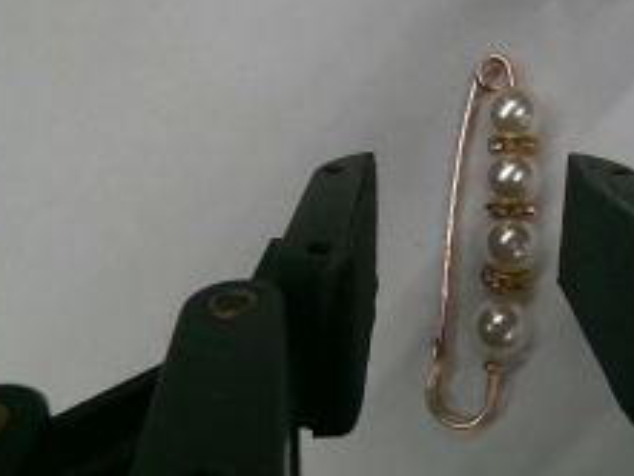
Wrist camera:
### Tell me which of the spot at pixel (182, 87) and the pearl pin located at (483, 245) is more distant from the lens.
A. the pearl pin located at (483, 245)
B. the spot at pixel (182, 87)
B.

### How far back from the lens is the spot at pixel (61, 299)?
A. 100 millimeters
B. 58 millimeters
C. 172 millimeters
C.

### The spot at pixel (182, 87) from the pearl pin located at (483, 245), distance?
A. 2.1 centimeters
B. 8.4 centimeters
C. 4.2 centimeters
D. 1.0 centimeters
B.

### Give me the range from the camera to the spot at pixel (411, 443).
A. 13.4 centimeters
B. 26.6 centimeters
A.

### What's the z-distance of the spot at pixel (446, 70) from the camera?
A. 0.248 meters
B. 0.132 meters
B.

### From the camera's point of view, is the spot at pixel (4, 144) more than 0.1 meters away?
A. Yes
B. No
A.

